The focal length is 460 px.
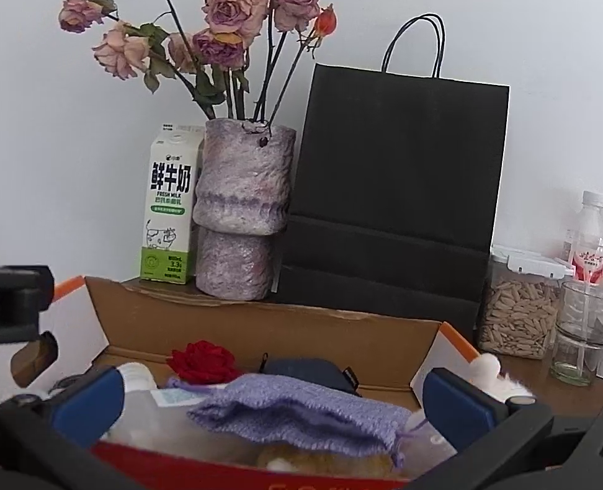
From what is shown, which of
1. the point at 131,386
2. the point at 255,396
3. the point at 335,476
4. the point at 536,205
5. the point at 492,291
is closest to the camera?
the point at 335,476

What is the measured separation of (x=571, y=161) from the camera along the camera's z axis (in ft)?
1.899

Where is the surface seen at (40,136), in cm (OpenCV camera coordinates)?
(-52.7, -22.6, 81.5)

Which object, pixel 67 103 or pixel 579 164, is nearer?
pixel 579 164

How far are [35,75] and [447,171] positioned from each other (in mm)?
822

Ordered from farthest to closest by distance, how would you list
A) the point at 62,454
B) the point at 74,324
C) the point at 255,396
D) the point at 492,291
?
1. the point at 492,291
2. the point at 74,324
3. the point at 255,396
4. the point at 62,454

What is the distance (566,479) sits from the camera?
2.18 inches

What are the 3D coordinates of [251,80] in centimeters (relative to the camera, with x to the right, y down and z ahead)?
(-6.7, -22.8, 60.7)

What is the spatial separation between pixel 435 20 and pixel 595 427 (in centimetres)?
66.1

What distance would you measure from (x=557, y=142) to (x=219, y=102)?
47.9cm

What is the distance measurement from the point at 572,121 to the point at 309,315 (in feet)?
1.613

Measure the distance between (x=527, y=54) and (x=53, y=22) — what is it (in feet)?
2.904

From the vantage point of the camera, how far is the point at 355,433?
0.167m

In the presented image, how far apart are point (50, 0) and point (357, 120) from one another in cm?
73.4

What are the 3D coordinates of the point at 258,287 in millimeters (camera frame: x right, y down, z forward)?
(-60, 59, 638)

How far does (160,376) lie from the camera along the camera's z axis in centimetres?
36.1

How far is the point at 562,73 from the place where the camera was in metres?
0.565

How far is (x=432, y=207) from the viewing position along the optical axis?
53.7 centimetres

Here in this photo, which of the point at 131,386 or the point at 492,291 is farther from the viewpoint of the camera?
the point at 492,291

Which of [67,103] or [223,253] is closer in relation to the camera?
[223,253]

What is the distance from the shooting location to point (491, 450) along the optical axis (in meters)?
0.069

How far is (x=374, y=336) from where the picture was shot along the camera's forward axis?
39.3 centimetres

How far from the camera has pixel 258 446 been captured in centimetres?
18.7
